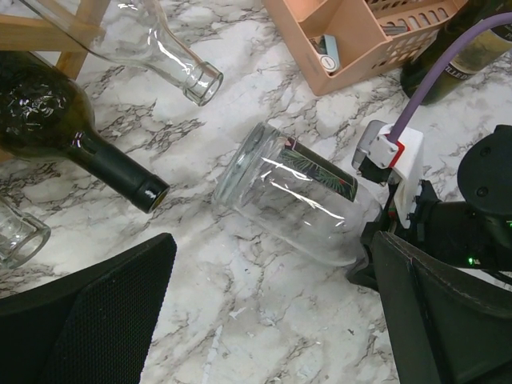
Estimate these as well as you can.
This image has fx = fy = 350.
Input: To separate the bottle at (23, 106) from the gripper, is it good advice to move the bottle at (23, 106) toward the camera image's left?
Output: yes
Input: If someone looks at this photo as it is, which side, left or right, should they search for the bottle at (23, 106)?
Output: left
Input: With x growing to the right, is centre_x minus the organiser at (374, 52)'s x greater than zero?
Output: no
